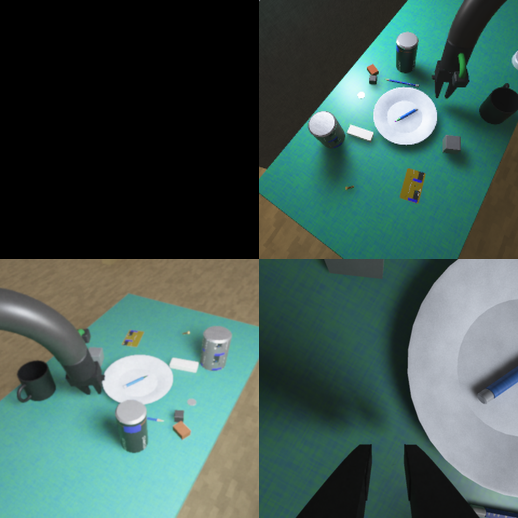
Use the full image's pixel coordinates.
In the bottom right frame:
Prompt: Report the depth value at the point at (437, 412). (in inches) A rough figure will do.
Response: roughly 6 in

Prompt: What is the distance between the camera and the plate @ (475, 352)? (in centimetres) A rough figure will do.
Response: roughly 17 cm

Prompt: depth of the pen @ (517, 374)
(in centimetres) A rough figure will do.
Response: roughly 16 cm

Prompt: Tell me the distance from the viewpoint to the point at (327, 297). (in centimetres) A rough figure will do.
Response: roughly 16 cm

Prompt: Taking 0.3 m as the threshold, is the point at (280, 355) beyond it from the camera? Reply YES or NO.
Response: NO

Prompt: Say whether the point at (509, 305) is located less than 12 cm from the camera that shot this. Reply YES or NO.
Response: NO

